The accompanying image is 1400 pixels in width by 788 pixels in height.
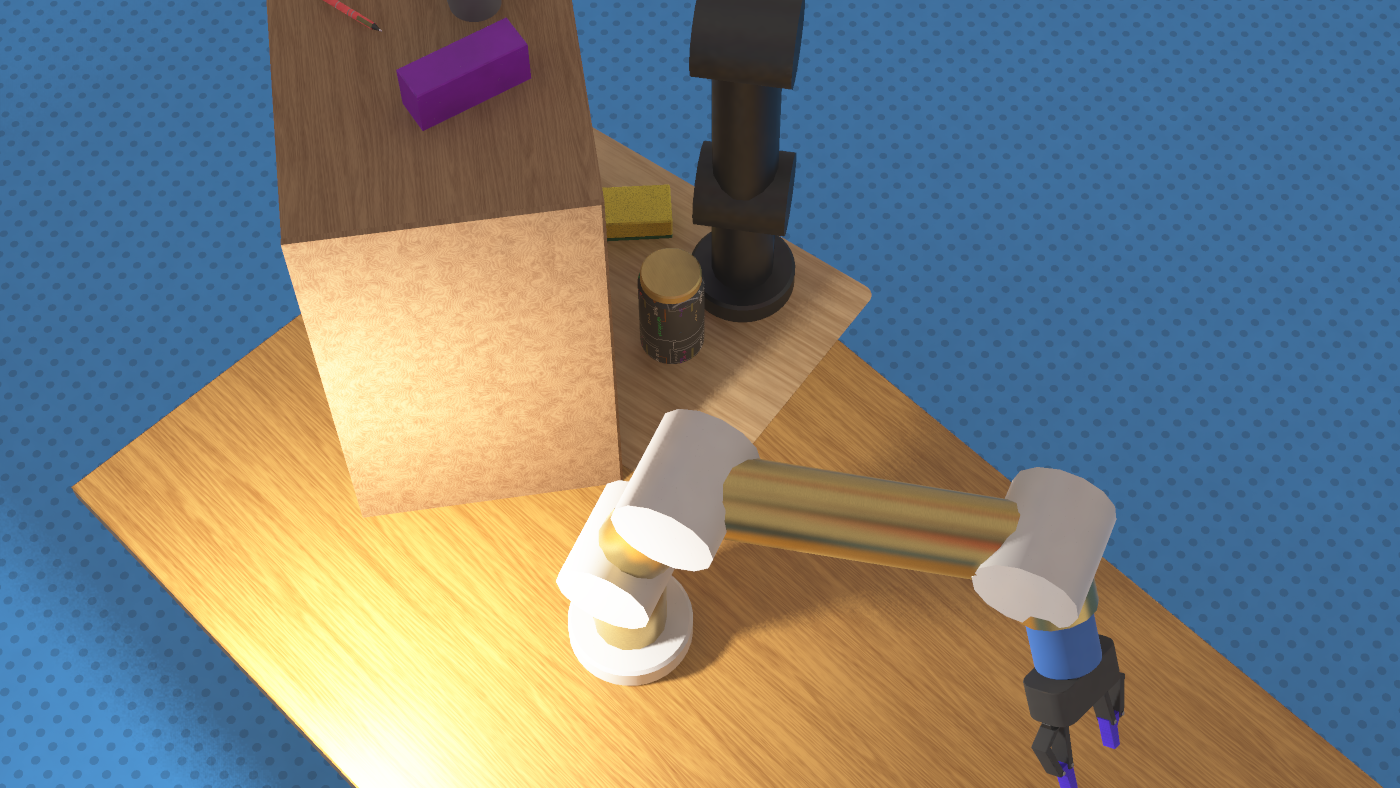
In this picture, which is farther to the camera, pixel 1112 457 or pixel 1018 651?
pixel 1112 457

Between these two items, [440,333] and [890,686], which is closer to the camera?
[440,333]

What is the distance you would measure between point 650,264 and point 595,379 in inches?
9.54

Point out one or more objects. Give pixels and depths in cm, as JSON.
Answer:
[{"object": "sponge", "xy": [638, 212], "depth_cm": 263.4}, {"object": "jar", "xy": [671, 306], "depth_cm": 244.9}]

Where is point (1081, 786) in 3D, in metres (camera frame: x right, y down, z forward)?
(0.419, 0.431, 2.280)

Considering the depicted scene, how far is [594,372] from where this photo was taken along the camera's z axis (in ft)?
7.40

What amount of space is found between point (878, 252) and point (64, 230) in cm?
136.4

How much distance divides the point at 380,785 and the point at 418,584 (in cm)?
24.5

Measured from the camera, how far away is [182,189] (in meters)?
3.53

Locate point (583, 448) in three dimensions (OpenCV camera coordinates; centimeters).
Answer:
(-13.4, 6.3, 239.2)

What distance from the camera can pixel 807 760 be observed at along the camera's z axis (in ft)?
7.53

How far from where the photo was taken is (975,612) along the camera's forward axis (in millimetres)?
2388

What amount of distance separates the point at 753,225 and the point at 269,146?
1.41 metres

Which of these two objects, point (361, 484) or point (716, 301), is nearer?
point (361, 484)

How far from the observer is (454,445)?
234.1 centimetres

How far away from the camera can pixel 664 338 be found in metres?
2.50

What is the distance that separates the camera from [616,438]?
7.821ft

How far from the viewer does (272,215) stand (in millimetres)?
3499
